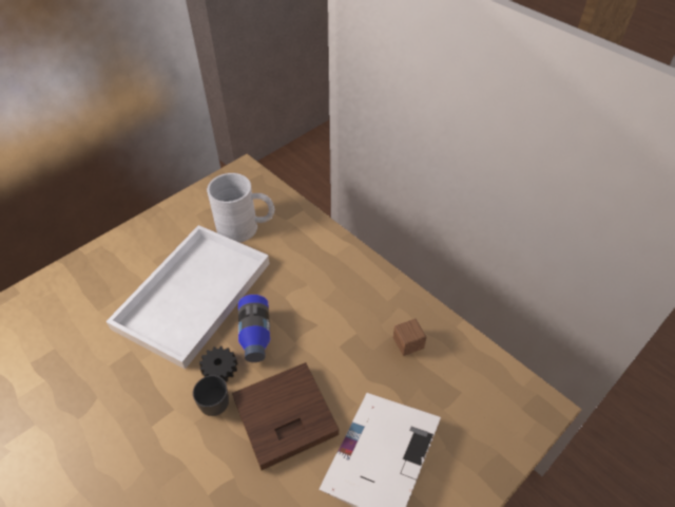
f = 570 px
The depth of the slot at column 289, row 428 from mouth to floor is 0.7 centimeters.
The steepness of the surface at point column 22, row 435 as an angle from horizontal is 0 degrees.
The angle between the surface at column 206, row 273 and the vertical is 90 degrees.
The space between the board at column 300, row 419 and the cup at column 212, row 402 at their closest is 0.5 centimeters.
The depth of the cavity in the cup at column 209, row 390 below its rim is 3.4 centimeters.
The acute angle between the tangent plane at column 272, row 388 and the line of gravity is 90 degrees.
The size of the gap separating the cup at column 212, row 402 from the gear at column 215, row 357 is 0.5 centimeters.
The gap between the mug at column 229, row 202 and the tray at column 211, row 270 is 0.7 centimeters.
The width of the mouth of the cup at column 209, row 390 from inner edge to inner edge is 4.6 centimeters.
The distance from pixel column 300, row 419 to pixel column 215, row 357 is 16.1 centimeters.
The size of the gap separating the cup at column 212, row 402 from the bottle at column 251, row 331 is 4.7 centimeters.
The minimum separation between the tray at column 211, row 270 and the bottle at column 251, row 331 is 1.6 centimeters.
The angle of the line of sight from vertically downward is 40 degrees.
